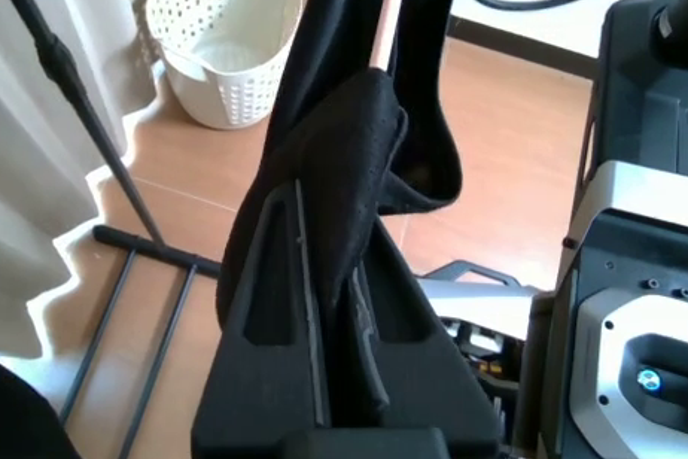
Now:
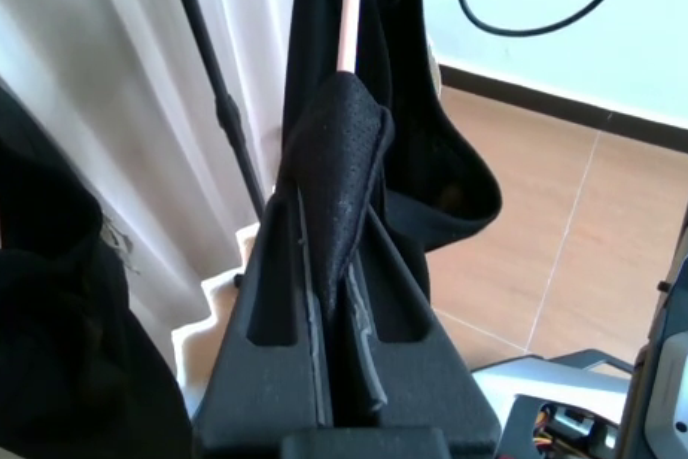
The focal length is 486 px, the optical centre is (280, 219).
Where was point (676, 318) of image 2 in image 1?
[586, 279]
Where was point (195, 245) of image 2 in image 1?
[38, 203]
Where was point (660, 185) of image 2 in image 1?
[502, 91]
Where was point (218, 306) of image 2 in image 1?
[78, 264]
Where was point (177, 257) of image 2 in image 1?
[17, 221]
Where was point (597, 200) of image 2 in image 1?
[451, 109]
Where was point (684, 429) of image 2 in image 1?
[605, 402]
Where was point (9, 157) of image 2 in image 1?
out of view
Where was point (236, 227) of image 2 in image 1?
[84, 171]
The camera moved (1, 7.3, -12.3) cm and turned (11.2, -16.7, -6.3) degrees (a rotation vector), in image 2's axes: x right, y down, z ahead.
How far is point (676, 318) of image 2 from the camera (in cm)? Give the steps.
Same point in image 1: (586, 279)
Lens distortion: too large to triangulate
Depth by eye ≈ 43.9 cm
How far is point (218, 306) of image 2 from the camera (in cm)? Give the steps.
Same point in image 1: (78, 264)
Lens distortion: small
Corrected for the turn = (78, 264) rotated by (-11.2, 16.7, 6.3) degrees = (218, 342)
Parallax in y = 342 - 306 = 36 px
Pixels from centre = 342 - 219 = 123 px
Depth = (focal length · move down - pixels from centre · move ahead) / parallax = (486 · 7.3 - 123 · (-12.3)) / 36 = (3547.8 - (-1512.9)) / 36 = 5060.7 / 36 = 140.6 cm
